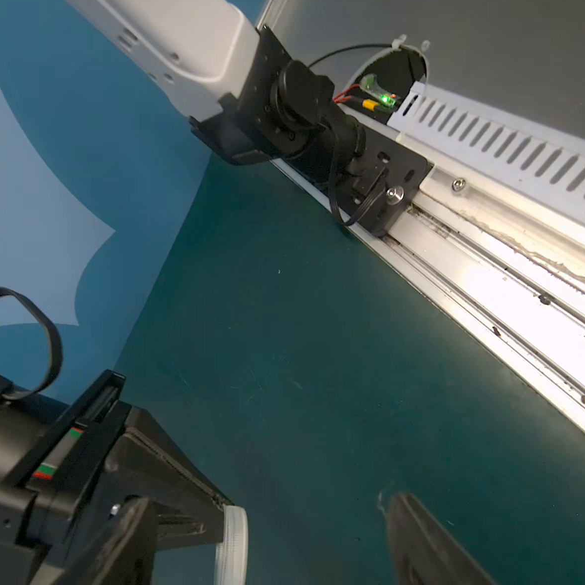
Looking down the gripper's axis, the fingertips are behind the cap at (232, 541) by 3.4cm.
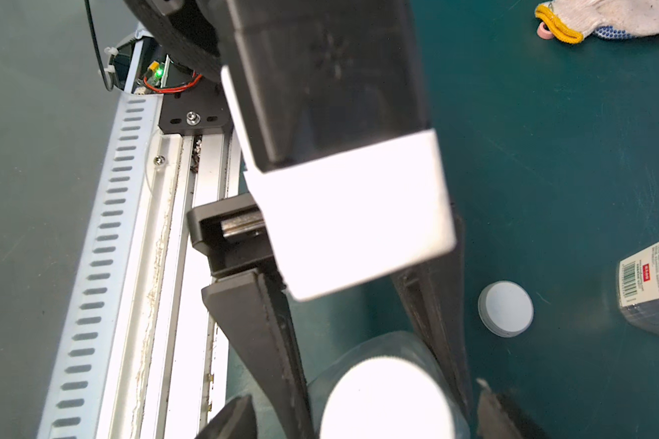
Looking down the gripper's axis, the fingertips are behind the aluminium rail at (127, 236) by 19.7cm.
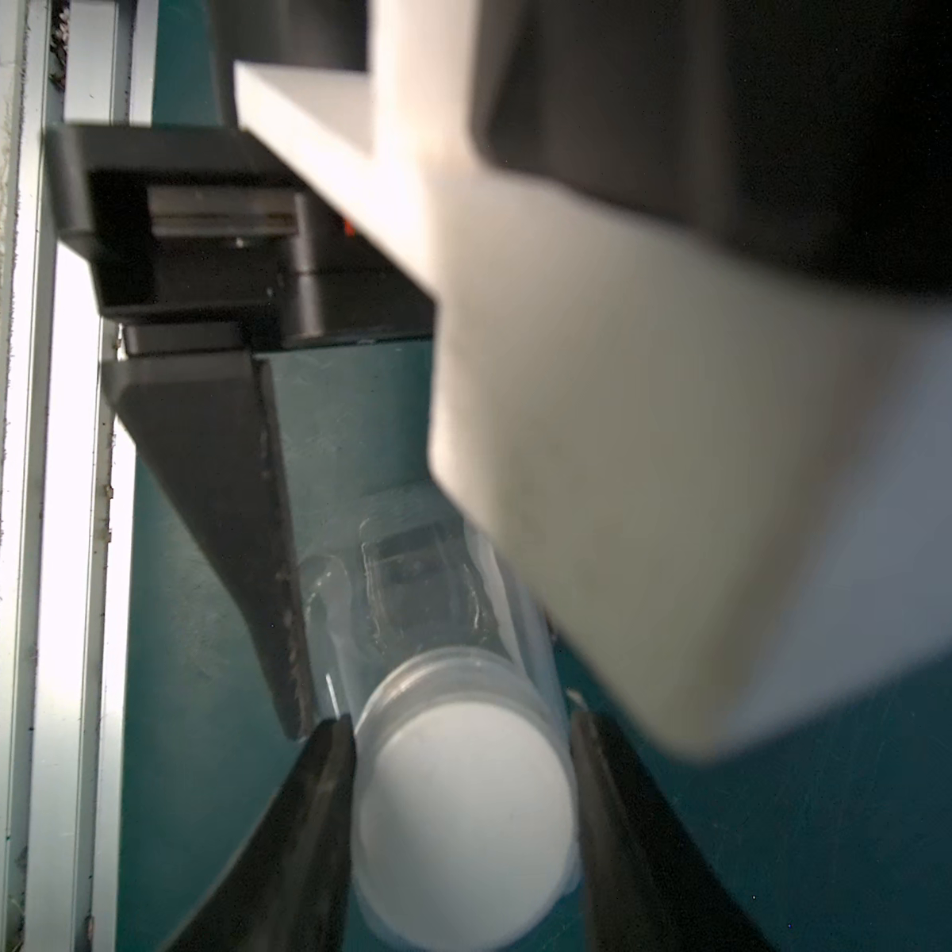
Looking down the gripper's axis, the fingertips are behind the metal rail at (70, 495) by 14.6cm.
